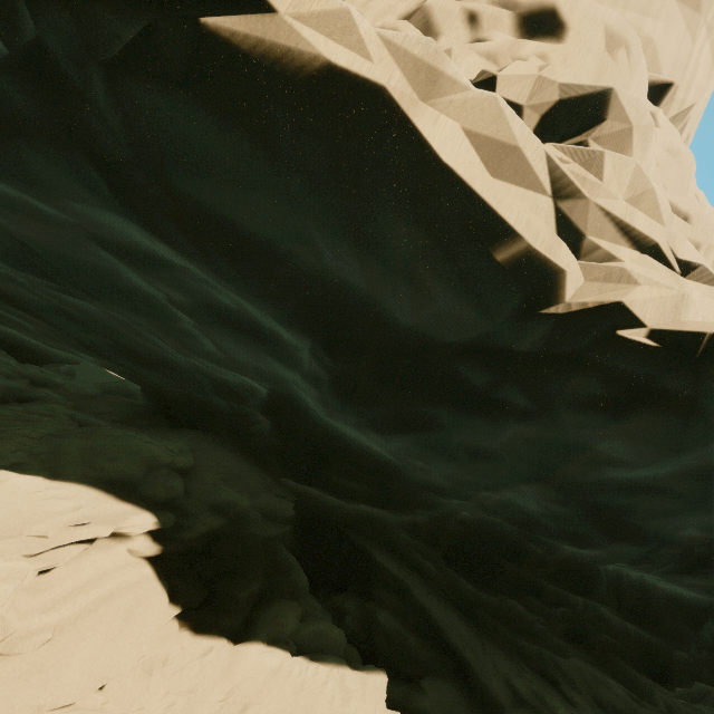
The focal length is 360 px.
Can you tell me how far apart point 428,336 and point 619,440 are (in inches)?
116

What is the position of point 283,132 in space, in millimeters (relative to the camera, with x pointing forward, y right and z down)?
(3217, -658, -2026)

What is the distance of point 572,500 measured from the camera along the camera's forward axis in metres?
6.64

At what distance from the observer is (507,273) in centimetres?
414

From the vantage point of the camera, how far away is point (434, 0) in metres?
6.11

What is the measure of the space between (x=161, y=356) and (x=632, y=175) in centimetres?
1016

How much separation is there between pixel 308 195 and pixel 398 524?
11624 mm

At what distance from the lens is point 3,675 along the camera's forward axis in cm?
383

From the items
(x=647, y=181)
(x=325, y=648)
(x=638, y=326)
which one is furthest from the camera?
(x=325, y=648)

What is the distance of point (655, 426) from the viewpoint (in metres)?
4.44

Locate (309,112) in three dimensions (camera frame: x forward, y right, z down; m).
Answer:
(3.09, -0.41, -2.12)

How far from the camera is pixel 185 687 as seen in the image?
4.99m

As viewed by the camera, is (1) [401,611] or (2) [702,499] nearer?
(2) [702,499]

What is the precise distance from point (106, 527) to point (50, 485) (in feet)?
3.50

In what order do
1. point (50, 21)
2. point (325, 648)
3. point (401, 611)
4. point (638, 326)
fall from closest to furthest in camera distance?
point (50, 21)
point (638, 326)
point (325, 648)
point (401, 611)

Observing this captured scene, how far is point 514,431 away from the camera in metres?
5.80

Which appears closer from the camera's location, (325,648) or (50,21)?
(50,21)

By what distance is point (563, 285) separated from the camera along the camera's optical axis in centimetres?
416

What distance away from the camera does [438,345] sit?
5383 millimetres

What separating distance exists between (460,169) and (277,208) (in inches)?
76.9

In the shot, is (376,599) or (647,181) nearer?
(647,181)

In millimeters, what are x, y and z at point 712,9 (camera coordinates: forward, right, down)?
(15086, 15015, -14685)

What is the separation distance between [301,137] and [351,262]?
5.14 ft
